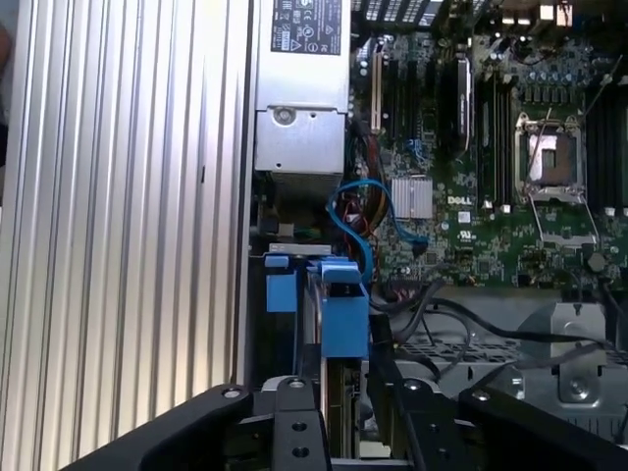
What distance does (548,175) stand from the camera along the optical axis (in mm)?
426

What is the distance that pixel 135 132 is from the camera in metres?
0.429

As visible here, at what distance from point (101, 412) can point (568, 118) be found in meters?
0.602

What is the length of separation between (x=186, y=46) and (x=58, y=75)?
0.146 meters

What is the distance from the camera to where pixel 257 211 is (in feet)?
0.963

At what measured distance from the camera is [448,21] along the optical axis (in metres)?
0.415

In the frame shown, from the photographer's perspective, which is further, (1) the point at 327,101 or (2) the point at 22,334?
(2) the point at 22,334

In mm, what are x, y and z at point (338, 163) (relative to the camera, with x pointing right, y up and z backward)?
(17, 54, -272)

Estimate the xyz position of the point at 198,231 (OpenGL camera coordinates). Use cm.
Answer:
(-12.6, 1.1, -42.6)

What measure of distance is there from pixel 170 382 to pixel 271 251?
233 mm

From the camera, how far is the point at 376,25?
1.386ft

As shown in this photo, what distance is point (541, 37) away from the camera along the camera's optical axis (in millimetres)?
430

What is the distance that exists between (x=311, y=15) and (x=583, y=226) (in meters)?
0.366

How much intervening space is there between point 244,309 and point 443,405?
182 millimetres

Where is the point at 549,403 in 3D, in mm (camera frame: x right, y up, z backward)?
(205, -141, -333)

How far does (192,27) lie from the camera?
1.455 ft

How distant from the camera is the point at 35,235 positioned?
1.377 feet

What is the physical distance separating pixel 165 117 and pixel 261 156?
0.223 meters

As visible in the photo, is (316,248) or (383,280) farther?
(383,280)

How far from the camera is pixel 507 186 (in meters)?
0.416

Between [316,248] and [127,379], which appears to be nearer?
[316,248]
